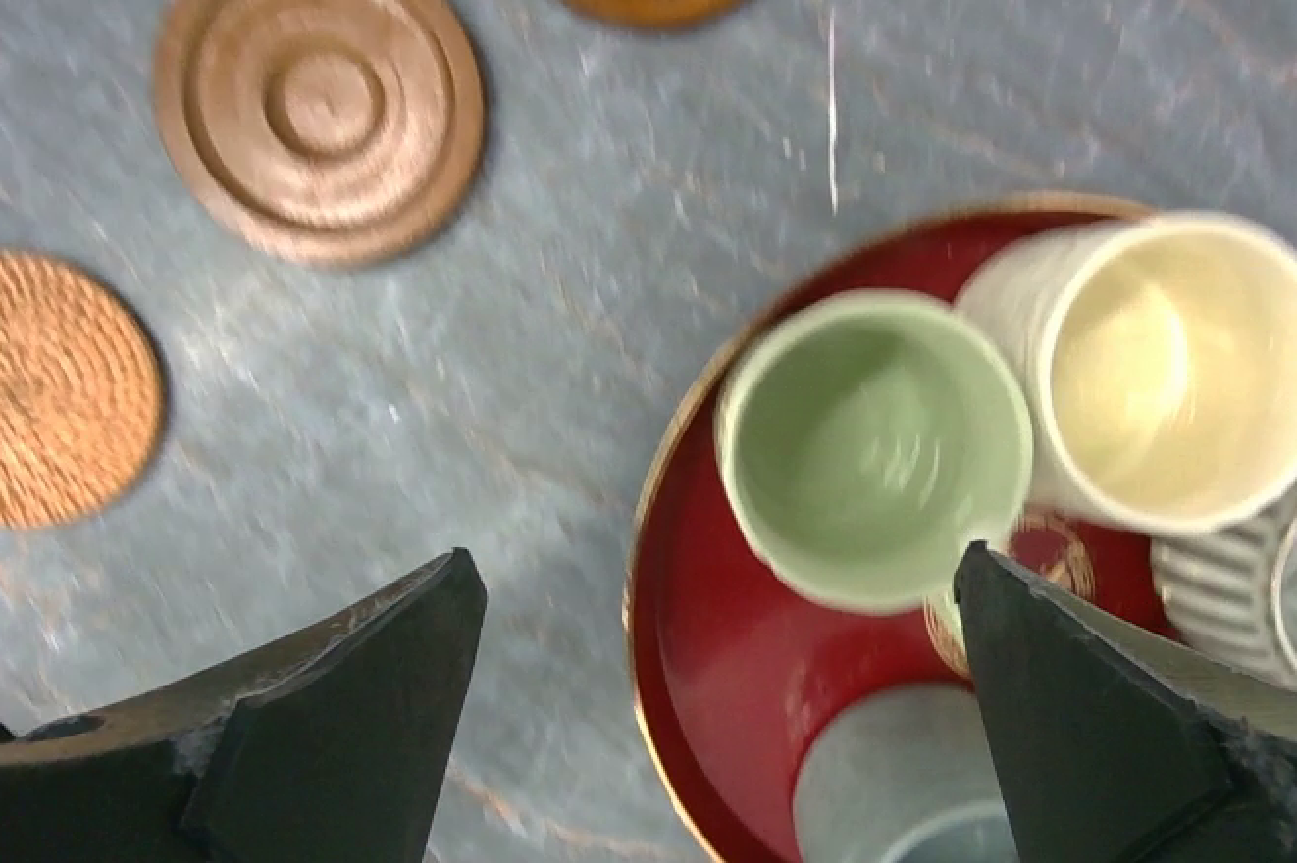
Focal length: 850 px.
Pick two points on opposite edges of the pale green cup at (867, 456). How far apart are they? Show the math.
Actual size ≈ 8.7 cm
Edge pixels: (753, 552), (995, 349)
Size in the image = sqrt((995 - 753)^2 + (552 - 349)^2) = 316 px
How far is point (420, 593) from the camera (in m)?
0.120
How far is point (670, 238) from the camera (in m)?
0.313
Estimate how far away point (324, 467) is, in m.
0.316
